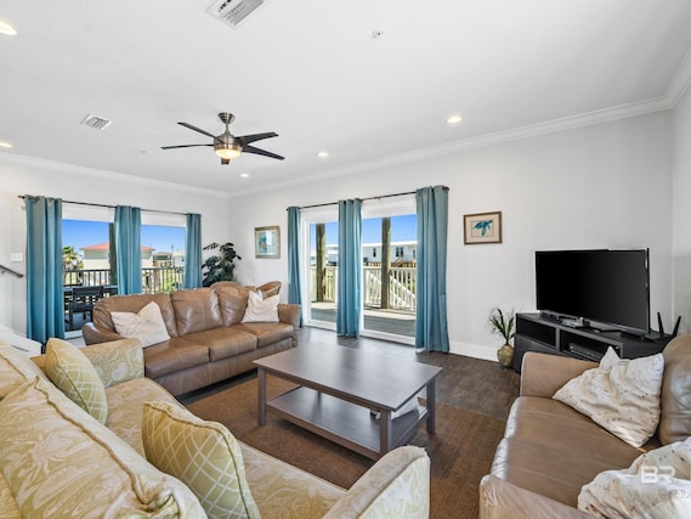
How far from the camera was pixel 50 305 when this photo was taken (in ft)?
13.8

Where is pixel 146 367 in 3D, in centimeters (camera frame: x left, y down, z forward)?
(164, 89, 257)

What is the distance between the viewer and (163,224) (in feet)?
18.9

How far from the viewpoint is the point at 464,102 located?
3010mm

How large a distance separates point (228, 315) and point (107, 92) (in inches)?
97.5

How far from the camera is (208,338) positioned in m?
3.23

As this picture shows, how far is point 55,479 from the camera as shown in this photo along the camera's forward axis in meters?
0.63

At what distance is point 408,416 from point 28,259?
5126mm

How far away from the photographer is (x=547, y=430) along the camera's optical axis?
156 cm

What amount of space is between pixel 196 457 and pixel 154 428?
0.19 metres

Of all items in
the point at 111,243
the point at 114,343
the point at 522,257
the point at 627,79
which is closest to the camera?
the point at 114,343

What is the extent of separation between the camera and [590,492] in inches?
39.1

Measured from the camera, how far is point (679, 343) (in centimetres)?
164

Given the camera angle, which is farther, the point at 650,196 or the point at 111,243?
the point at 111,243

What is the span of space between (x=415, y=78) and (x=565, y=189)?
2107mm

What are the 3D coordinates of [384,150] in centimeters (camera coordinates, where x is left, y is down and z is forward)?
(-50, -145, 430)

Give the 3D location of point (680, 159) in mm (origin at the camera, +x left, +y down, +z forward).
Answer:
(-2789, -830, 2810)

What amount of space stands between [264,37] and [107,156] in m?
3.44

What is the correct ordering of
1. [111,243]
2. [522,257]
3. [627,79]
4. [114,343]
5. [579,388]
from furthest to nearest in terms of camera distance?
[111,243]
[522,257]
[627,79]
[114,343]
[579,388]

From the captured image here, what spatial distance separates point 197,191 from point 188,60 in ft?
14.4

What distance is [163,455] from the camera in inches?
32.1

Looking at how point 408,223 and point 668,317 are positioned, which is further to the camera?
point 408,223
